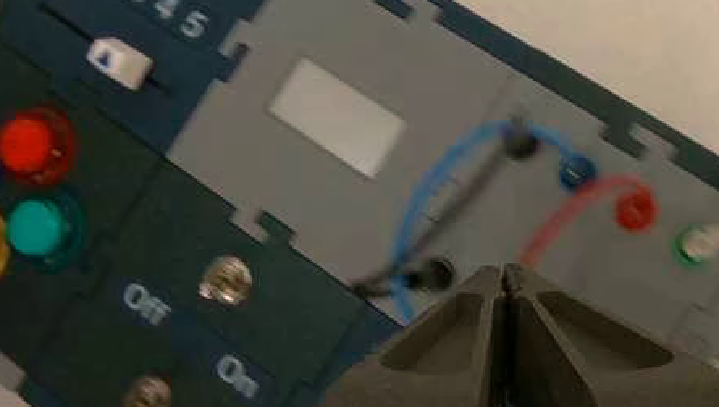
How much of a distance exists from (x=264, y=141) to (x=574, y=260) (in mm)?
124

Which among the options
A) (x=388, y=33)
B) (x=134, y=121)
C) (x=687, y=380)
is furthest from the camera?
(x=134, y=121)

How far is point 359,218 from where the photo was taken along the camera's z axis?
0.256m

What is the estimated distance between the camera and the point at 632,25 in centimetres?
31.1

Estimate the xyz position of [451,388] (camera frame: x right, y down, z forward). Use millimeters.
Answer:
(12, 23, 85)

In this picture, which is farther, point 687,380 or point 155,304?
point 155,304

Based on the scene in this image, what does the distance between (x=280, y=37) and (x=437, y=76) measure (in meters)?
0.064

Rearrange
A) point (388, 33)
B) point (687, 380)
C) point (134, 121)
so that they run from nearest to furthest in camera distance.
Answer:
point (687, 380) < point (388, 33) < point (134, 121)

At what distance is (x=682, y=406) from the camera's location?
0.074 m

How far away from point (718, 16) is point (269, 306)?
239mm

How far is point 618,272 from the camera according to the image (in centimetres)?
22.6

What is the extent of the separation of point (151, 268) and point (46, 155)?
6.2cm

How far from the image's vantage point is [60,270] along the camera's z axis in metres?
0.292

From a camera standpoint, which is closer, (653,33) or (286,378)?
(286,378)

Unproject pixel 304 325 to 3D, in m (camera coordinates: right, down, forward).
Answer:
(-0.019, 0.044, 0.259)

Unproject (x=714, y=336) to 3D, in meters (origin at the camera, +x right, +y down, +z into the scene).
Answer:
(0.118, 0.045, 0.215)

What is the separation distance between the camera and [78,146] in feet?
0.963

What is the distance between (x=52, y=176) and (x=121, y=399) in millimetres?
92

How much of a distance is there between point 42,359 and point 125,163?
82 millimetres

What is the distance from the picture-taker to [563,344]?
9.3 centimetres

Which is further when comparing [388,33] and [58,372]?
[58,372]

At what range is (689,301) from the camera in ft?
0.715

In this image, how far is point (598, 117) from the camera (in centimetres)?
23.2
